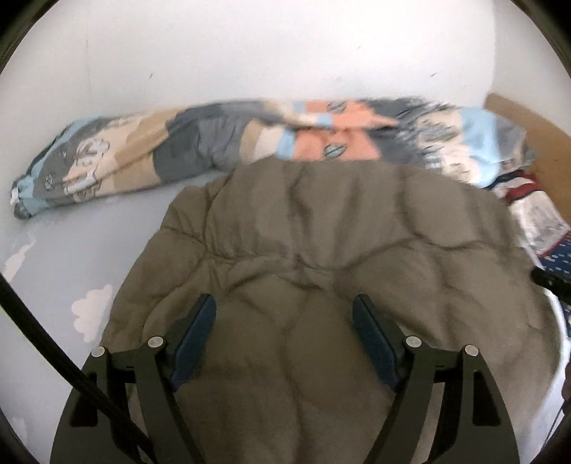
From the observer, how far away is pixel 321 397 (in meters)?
0.078

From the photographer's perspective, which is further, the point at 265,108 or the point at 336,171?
the point at 265,108

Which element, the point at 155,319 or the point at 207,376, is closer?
the point at 207,376

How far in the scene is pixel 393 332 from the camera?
7.3 centimetres

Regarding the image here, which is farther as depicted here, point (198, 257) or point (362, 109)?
point (362, 109)

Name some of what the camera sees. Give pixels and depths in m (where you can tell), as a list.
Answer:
- olive-green quilted puffer jacket [320, 250]: 0.132 m
- pale blue bed sheet [72, 256]
- rolled patchwork blanket [250, 142]: 0.356 m

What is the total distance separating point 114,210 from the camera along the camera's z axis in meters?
0.339

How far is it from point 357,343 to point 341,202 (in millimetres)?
90

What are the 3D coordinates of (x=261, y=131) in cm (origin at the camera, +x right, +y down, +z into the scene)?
(-3.9, -18.9, 35.6)

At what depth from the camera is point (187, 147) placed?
1.191 ft

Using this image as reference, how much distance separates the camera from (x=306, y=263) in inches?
5.20

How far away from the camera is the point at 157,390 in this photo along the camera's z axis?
44 millimetres

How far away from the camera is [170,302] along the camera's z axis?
4.64 inches

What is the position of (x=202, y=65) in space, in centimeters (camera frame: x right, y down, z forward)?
(-30.2, -63.7, 58.1)

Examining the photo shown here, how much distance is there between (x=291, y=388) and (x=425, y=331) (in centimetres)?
7.4

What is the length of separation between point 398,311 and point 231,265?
104 millimetres

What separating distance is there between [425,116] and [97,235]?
78.2 centimetres

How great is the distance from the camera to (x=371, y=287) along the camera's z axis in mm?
114
